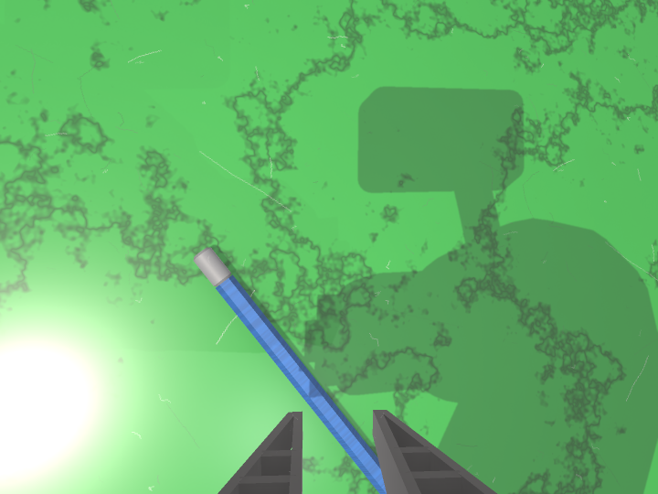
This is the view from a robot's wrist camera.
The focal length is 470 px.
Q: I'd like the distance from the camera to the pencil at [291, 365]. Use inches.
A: I'd estimate 7.3 inches.
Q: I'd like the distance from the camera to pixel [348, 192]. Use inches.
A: I'd estimate 8.0 inches.
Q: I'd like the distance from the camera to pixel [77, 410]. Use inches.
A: I'd estimate 6.8 inches.
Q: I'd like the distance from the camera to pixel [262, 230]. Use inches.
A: I'd estimate 7.7 inches.
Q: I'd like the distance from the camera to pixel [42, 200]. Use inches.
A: I'd estimate 6.9 inches.
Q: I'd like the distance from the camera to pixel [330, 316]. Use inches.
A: I'd estimate 7.8 inches.
